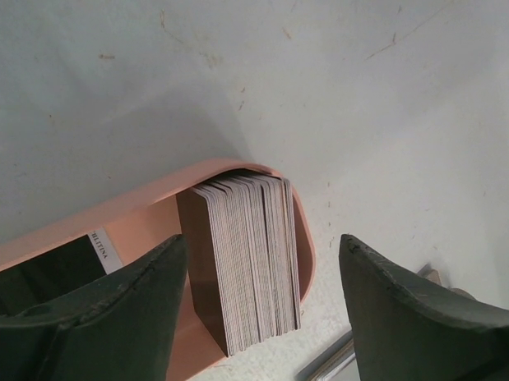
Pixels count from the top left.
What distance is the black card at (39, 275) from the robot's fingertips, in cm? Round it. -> 12cm.
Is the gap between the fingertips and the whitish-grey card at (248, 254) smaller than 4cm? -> Yes.
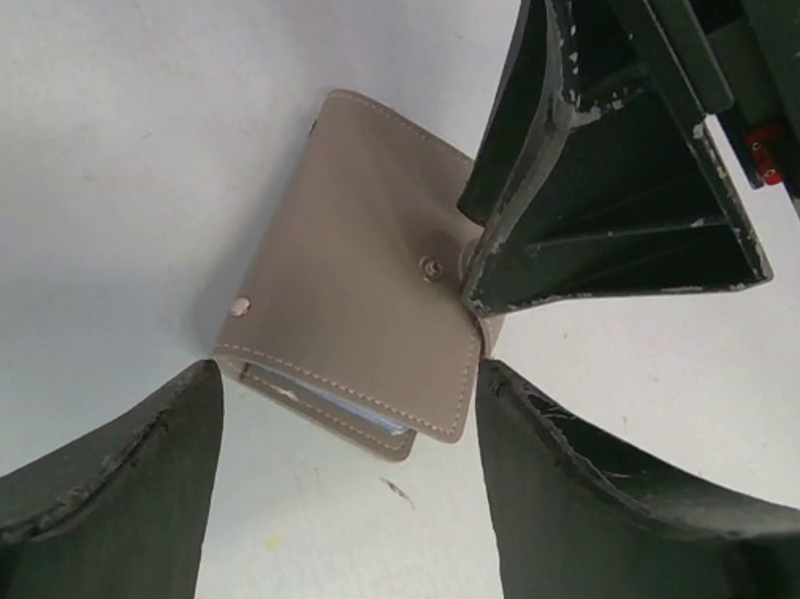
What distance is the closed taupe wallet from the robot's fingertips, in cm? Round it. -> 7cm.
